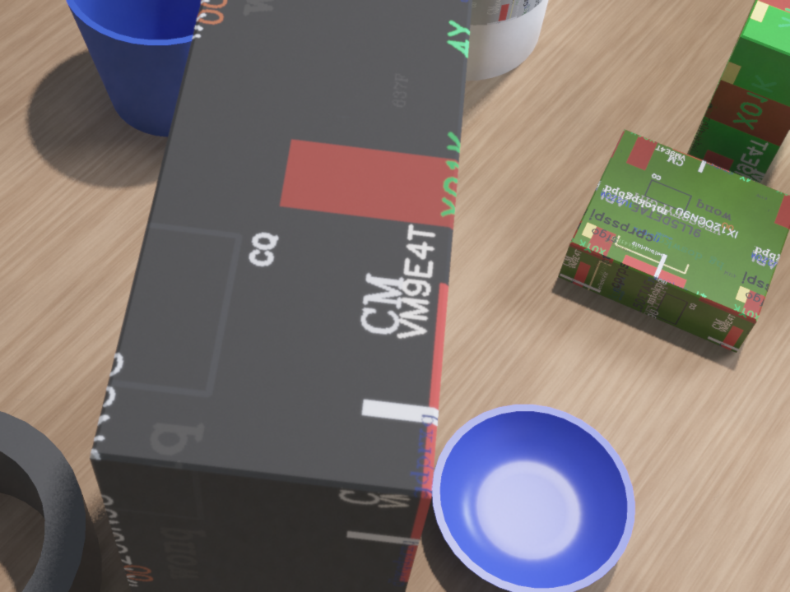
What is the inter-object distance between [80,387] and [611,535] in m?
0.23

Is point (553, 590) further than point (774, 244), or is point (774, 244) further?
point (774, 244)

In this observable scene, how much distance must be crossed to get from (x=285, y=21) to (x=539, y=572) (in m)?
0.30

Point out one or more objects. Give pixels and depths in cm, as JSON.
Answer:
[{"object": "bowl", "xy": [533, 499], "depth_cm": 50.6}]

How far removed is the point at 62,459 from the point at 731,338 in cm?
29.0

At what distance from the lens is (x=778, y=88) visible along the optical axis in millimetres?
544

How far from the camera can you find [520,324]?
554mm

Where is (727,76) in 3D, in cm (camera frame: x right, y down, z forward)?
(14.8, -9.8, 55.1)

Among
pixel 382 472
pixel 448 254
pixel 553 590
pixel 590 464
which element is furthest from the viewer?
pixel 590 464

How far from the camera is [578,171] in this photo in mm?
602

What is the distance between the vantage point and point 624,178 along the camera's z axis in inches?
22.24

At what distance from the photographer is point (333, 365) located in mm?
206

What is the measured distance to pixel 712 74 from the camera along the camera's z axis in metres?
0.64

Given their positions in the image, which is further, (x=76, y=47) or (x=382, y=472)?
(x=76, y=47)

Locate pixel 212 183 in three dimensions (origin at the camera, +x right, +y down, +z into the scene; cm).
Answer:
(-3.3, -2.0, 22.3)

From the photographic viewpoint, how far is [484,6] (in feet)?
1.91

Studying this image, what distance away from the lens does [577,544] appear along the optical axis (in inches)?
19.54

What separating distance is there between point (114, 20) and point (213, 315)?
0.42 m
